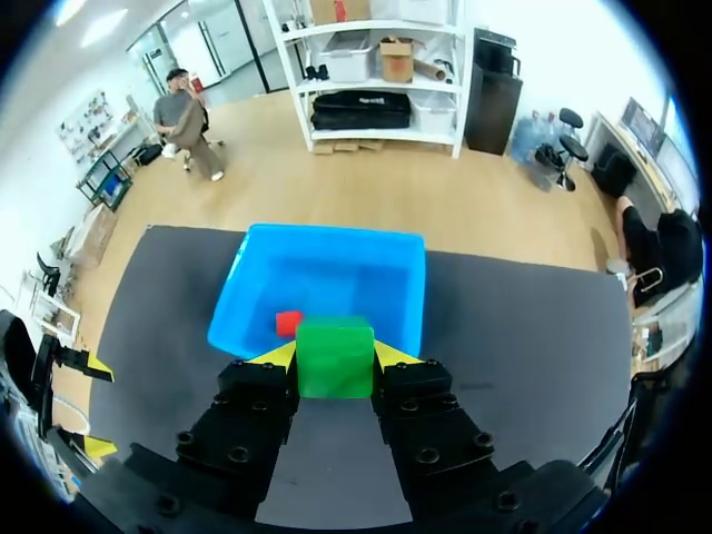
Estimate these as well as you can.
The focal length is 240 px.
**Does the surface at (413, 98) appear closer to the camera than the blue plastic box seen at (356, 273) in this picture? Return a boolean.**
False

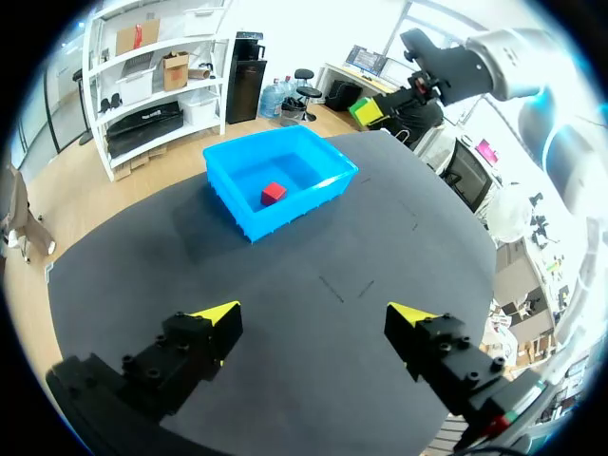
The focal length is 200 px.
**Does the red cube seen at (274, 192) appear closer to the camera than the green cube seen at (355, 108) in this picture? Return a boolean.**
False

